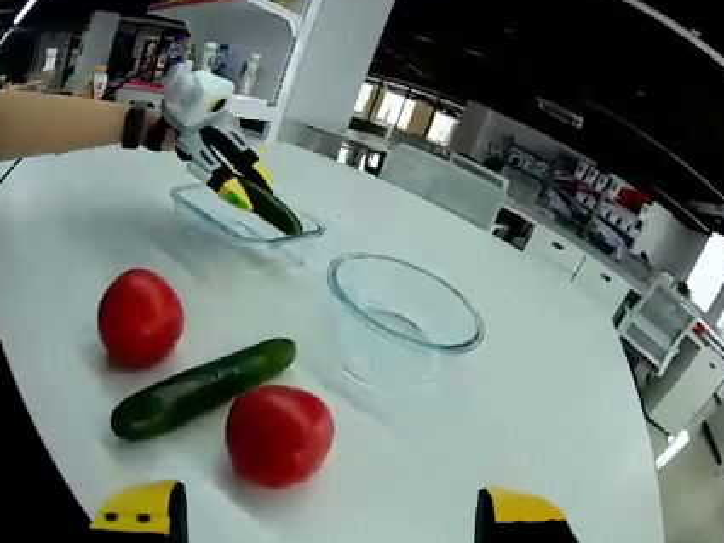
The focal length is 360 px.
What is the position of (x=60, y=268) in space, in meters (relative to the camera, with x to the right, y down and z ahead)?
(-0.332, -0.017, 0.295)

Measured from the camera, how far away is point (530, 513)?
0.255 feet

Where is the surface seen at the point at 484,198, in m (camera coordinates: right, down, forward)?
(0.418, -0.257, 1.165)

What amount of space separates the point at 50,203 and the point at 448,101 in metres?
6.894

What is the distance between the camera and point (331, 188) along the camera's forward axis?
905 mm

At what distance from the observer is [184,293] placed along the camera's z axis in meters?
0.337

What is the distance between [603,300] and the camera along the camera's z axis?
1.999 metres

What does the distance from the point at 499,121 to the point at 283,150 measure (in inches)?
245.47

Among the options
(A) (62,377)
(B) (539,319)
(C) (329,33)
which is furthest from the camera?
(C) (329,33)

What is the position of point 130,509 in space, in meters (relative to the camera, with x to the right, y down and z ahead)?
(-0.061, 0.061, 0.064)

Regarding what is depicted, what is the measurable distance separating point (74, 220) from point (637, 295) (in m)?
2.804

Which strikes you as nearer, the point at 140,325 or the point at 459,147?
the point at 140,325

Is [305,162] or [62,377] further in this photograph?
[305,162]

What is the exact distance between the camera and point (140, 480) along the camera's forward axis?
160 mm

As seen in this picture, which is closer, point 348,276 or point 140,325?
point 140,325

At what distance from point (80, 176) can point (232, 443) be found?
0.661 meters

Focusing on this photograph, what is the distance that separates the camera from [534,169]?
6175 millimetres

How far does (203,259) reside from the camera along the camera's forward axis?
1.337ft

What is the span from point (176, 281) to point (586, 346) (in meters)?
0.710

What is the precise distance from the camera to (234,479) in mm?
189

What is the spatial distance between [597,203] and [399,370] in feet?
23.723

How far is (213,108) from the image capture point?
14.26 inches

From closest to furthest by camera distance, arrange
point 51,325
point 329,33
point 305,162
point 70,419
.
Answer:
point 70,419 → point 51,325 → point 305,162 → point 329,33
